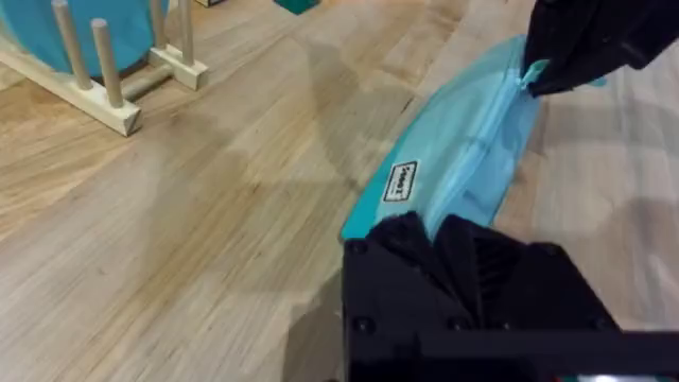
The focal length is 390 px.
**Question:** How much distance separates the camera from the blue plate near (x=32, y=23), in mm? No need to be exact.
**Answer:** ~213 millimeters.

